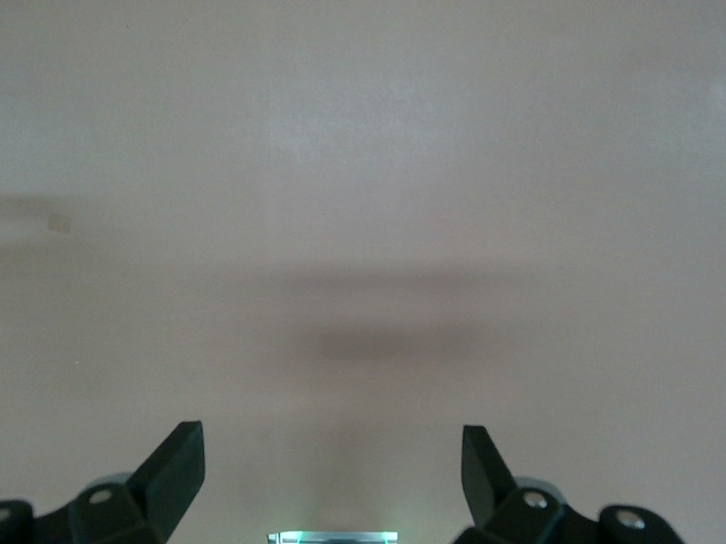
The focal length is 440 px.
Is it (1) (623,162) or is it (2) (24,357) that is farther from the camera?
(2) (24,357)

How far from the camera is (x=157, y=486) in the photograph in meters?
0.12

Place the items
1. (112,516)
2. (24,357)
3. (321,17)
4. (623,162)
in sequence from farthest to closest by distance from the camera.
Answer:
(24,357) > (623,162) > (321,17) > (112,516)

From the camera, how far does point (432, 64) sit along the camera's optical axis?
20.88 inches

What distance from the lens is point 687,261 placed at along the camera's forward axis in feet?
1.90

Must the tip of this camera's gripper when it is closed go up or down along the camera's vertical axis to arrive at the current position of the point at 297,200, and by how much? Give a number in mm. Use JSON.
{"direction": "up", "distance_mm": 155}

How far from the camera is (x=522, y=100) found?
1.768 feet

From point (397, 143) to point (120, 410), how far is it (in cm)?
53.7

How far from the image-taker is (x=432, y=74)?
1.748ft

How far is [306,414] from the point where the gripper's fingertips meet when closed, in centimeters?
48.7

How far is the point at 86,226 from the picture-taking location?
1.875 feet

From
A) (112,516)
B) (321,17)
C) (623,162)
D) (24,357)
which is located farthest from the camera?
(24,357)

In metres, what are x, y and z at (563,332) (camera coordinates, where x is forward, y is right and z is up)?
(0.599, 0.270, -0.081)

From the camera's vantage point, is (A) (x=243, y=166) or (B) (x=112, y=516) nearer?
(B) (x=112, y=516)

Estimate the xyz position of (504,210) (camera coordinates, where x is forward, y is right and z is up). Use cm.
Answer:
(56.6, 17.9, 8.2)

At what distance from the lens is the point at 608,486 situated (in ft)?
2.12

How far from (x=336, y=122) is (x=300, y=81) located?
0.07 meters

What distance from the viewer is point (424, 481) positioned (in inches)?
25.43

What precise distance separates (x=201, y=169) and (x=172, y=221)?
78 millimetres

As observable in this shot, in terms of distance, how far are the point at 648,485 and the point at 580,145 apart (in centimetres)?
50.9

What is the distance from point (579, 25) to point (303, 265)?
448 mm

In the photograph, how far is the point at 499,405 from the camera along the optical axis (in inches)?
24.44

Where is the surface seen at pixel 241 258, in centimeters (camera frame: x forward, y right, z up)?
(58.0, -16.5, 2.0)

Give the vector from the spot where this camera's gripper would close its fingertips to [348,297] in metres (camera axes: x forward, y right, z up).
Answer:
(0.426, -0.012, 0.028)

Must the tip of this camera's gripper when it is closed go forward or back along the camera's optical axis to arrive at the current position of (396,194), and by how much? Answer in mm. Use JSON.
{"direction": "forward", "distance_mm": 398}

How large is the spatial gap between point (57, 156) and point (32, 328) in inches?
9.37
